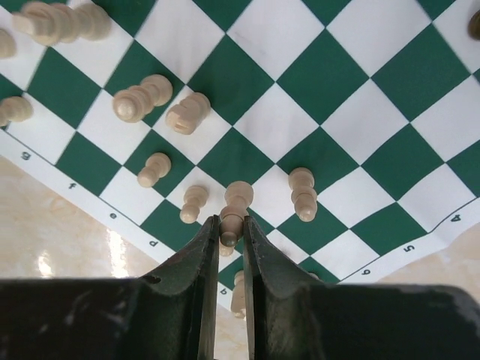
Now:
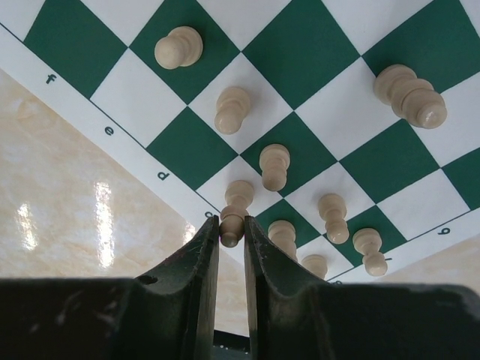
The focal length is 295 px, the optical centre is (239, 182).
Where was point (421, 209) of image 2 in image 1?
[344, 257]
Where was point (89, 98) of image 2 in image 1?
[99, 196]
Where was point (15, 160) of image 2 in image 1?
[47, 237]
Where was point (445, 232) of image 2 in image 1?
[366, 273]
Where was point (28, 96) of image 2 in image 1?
[57, 196]
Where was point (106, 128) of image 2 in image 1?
[111, 214]
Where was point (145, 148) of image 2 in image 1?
[140, 226]
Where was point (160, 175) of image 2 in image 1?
[151, 243]
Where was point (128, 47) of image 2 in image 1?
[122, 165]
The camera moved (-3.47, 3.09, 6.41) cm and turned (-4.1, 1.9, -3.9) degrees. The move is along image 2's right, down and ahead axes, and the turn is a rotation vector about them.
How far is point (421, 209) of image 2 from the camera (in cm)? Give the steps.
Match in image 1: (344, 257)
Lens distortion: small
With the camera's turn undone = (344, 257) rotated by (4.1, -1.9, 3.9) degrees = (327, 241)
Parallax in x = 327 - 421 = -94 px
Pixels from centre = 327 - 239 = 88 px
Depth = (focal length * move right - pixels from centre * move ahead) / parallax = (295 * (-3.47) - 88 * 6.41) / (-94) = (-1023.65 - 564.08) / (-94) = -1587.73 / (-94) = 16.9 cm
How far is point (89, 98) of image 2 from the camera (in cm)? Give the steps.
Match in image 1: (99, 196)
Lens distortion: small
With the camera's turn undone = (99, 196) rotated by (4.1, -1.9, 3.9) degrees = (87, 165)
Parallax in y = 165 - 98 = 67 px
Pixels from centre = 165 - 182 = -17 px
Depth = (focal length * move down - pixels from centre * move ahead) / parallax = (295 * 3.09 - (-17) * 6.41) / 67 = (911.55 - (-108.97)) / 67 = 1020.52 / 67 = 15.2 cm
